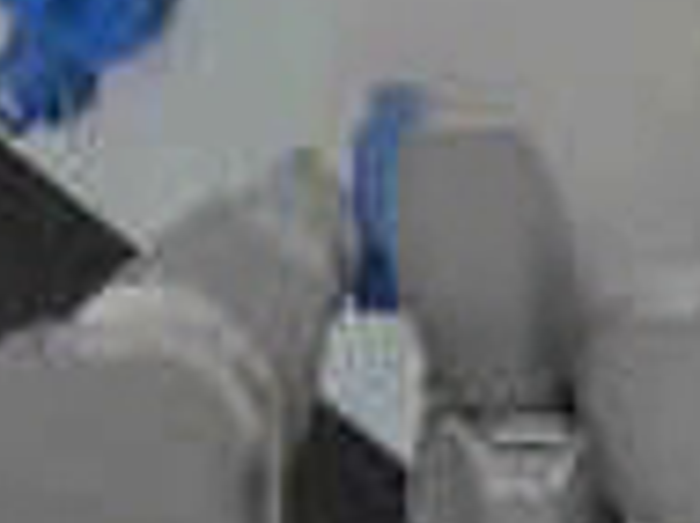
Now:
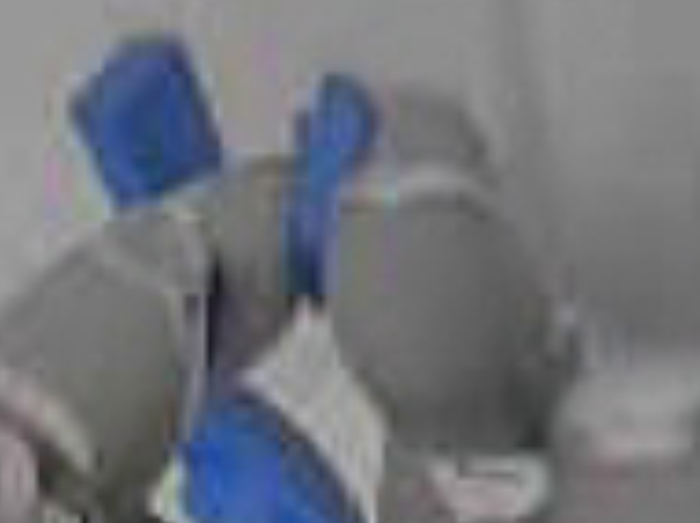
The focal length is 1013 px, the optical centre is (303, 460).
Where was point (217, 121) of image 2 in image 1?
out of view
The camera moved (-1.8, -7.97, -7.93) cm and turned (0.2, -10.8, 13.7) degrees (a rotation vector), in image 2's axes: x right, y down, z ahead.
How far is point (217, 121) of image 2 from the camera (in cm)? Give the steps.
Same point in image 1: out of view, so can't triangulate
Depth ≈ 17.1 cm
